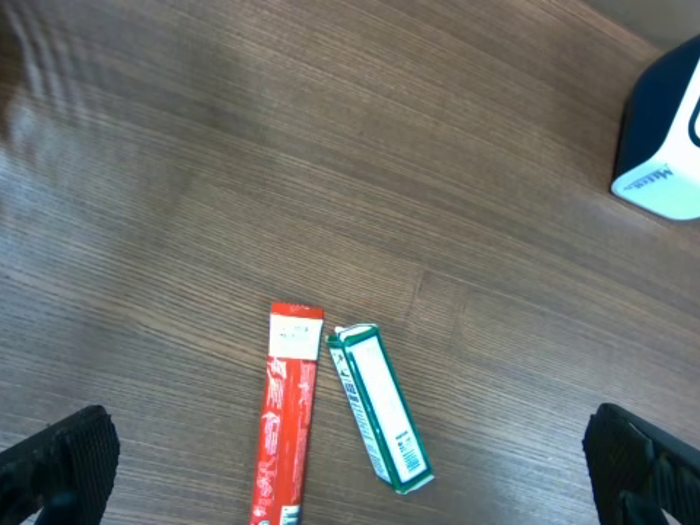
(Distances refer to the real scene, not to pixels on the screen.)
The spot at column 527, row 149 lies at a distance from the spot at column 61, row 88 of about 32.1 cm.
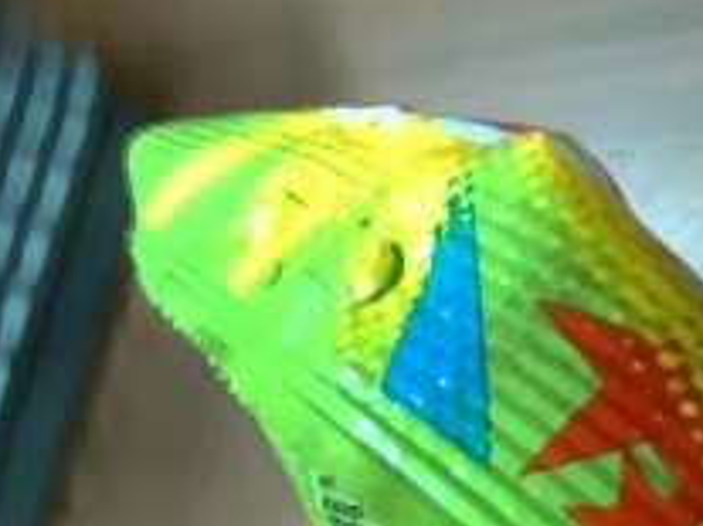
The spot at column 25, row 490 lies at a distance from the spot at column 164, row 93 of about 24.0 cm.
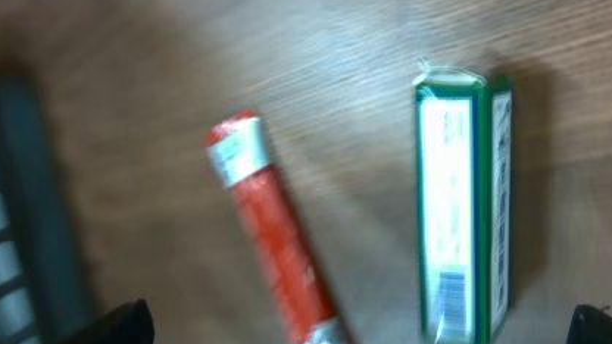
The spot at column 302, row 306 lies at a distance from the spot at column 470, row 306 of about 10.6 cm.
